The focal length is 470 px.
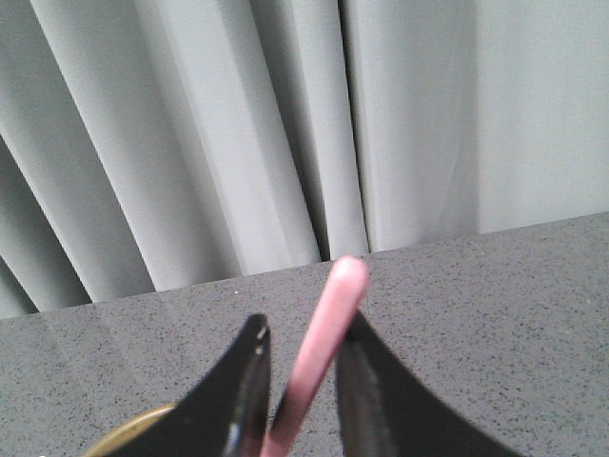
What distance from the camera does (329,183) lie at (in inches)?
18.05

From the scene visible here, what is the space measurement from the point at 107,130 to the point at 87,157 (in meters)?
0.066

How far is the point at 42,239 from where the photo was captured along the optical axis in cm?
52.9

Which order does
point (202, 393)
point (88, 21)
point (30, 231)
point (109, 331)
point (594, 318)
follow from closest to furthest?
1. point (202, 393)
2. point (594, 318)
3. point (88, 21)
4. point (109, 331)
5. point (30, 231)

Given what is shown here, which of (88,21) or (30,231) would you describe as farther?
(30,231)

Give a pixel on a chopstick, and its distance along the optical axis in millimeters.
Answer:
[319,357], 93 millimeters

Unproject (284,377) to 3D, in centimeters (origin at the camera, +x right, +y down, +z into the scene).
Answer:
(-1.3, 12.4, 36.5)

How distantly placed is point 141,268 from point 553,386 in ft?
1.411

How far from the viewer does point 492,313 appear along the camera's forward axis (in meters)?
0.373

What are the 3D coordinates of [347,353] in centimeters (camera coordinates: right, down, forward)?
(0.9, 2.7, 9.3)

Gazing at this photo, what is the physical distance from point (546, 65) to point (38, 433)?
52.5 centimetres

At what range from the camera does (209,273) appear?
0.537m

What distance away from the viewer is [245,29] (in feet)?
1.298

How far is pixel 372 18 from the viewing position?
38.6 cm

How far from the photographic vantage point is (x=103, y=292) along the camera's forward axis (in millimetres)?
543

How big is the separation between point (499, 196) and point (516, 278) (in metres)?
0.118

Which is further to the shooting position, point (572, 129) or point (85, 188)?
point (85, 188)

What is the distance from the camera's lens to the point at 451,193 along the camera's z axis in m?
0.488
